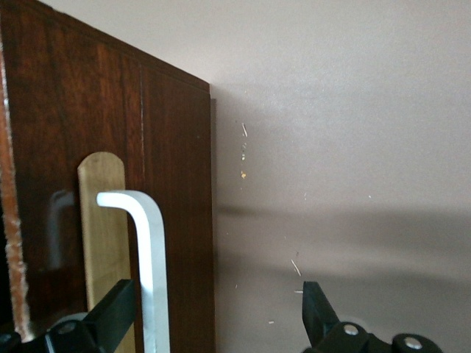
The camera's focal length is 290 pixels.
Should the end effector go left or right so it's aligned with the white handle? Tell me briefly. Should be left.
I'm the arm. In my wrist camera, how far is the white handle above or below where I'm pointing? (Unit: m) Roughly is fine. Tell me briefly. 0.05 meters up.
